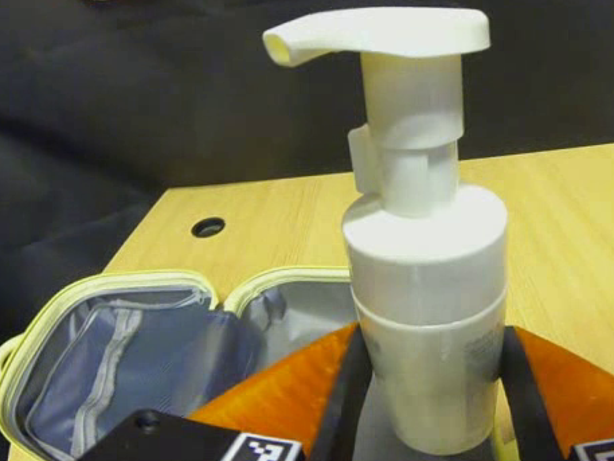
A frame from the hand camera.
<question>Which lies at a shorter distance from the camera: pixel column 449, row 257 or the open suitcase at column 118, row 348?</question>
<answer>Pixel column 449, row 257.</answer>
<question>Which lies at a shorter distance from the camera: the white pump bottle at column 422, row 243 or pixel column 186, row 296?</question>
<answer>The white pump bottle at column 422, row 243.</answer>
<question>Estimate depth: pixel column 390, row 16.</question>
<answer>7.6cm.</answer>
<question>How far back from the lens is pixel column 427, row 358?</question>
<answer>11.7cm.</answer>
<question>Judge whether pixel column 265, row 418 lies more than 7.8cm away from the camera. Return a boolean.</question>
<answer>True</answer>
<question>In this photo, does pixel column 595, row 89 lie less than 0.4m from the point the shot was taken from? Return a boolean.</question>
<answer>False</answer>
